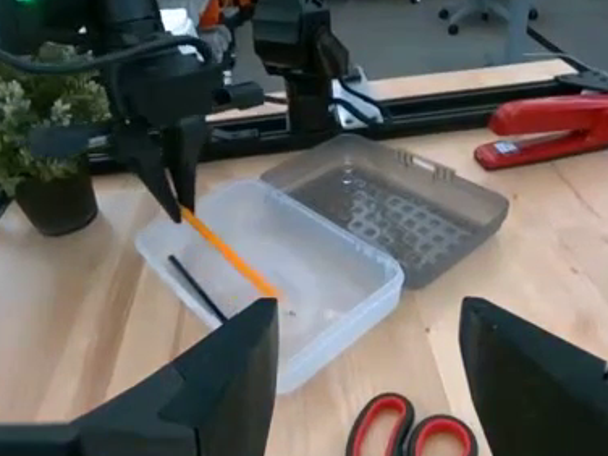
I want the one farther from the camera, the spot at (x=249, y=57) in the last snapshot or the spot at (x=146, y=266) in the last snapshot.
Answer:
It's the spot at (x=249, y=57) in the last snapshot.
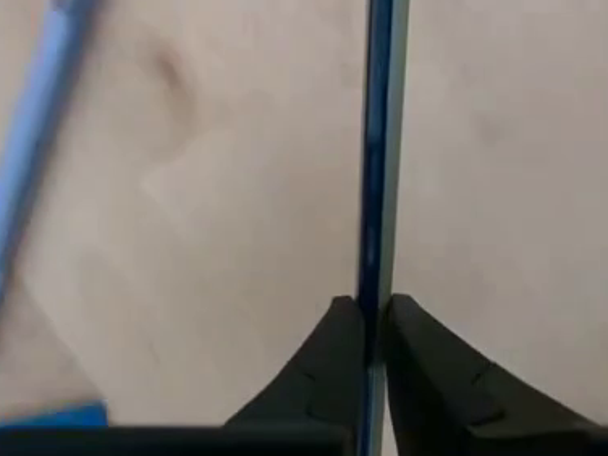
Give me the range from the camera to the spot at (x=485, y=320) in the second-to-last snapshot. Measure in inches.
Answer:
The camera is 3.6 in from the spot at (x=485, y=320) in the second-to-last snapshot.
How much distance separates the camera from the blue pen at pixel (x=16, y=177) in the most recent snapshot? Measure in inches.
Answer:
The camera is 6.1 in from the blue pen at pixel (x=16, y=177) in the most recent snapshot.
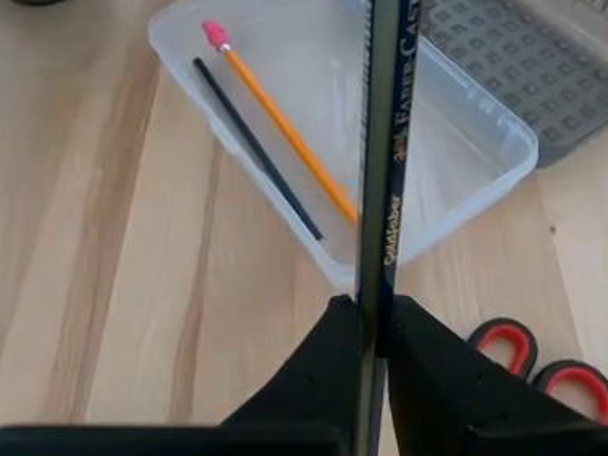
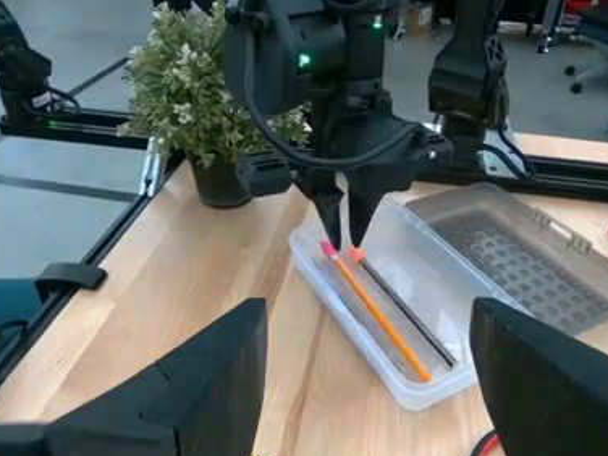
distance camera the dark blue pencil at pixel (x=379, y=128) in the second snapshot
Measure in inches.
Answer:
About 3.7 in from the camera.
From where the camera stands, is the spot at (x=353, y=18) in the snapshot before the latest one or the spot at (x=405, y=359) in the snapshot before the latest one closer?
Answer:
Looks like the spot at (x=405, y=359) in the snapshot before the latest one.
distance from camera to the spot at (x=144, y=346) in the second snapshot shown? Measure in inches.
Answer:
About 6.3 in from the camera.
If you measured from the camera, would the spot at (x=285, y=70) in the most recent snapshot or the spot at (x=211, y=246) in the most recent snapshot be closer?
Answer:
The spot at (x=285, y=70) in the most recent snapshot, it seems.
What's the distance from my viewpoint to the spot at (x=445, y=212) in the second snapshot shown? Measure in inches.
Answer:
Estimated at 6.2 in.
